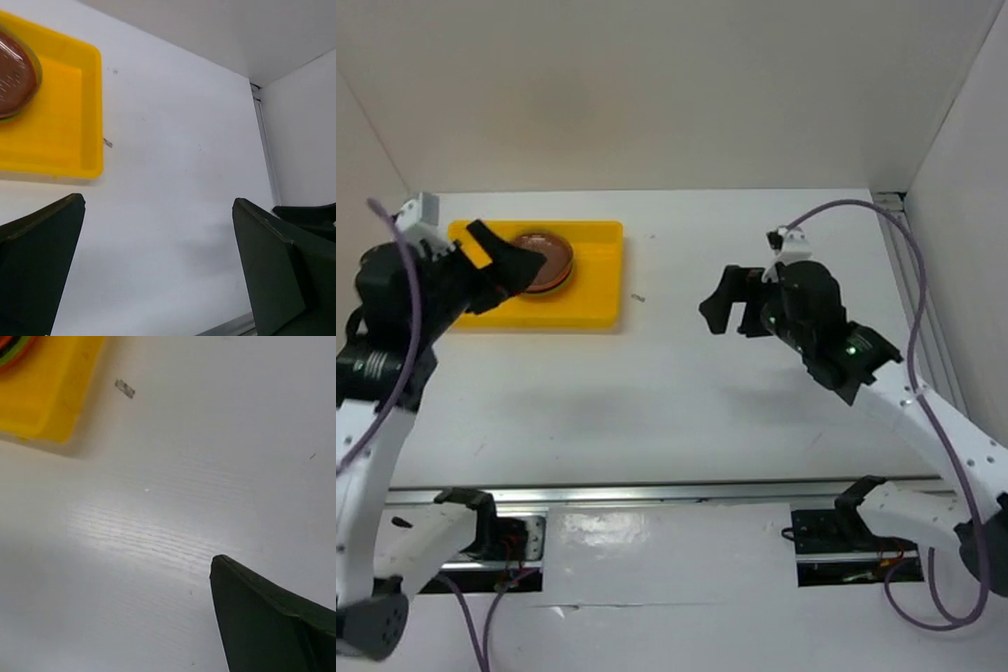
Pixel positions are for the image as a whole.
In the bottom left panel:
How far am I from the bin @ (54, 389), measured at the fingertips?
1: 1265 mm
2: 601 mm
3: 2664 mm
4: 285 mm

4

